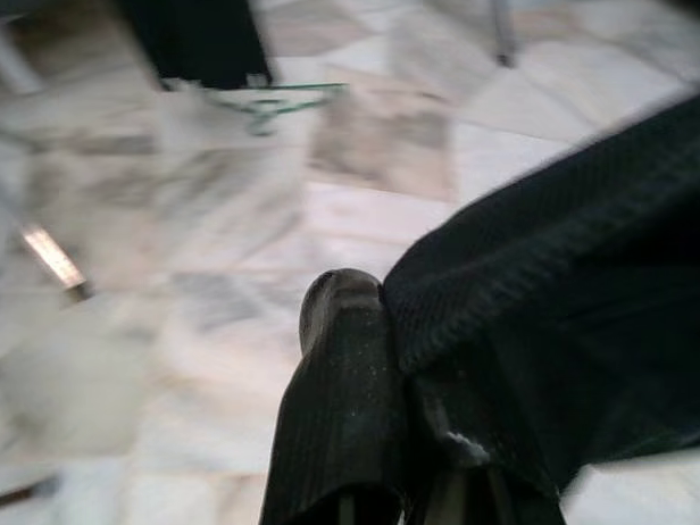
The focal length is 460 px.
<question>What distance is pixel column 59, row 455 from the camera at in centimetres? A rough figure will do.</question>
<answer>I'd say 76 cm.</answer>
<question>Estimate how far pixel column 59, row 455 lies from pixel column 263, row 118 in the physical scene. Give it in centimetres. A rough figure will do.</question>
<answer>Roughly 74 cm.</answer>
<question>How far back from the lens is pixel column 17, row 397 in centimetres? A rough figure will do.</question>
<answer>Roughly 80 cm.</answer>
